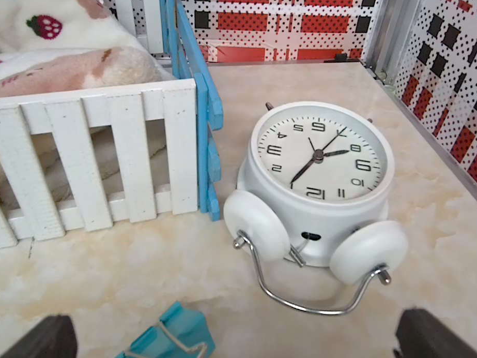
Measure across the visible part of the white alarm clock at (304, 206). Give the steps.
Physical size ~ 10.5 cm
Endpoints: (225, 219), (389, 194)
Size in pixels = sqrt((389 - 225)**2 + (219 - 194)**2) = 166 px
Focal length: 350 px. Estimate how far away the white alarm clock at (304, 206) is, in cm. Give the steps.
Depth = focal length * physical size / size in pixels = 350 * 10.5 / 166 = 22.1 cm
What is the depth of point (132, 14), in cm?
42.5
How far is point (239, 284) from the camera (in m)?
0.226
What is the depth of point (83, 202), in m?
0.231
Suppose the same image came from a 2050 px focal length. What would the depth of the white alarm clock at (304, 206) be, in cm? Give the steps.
Depth = focal length * physical size / size in pixels = 2050 * 10.5 / 166 = 129.7 cm
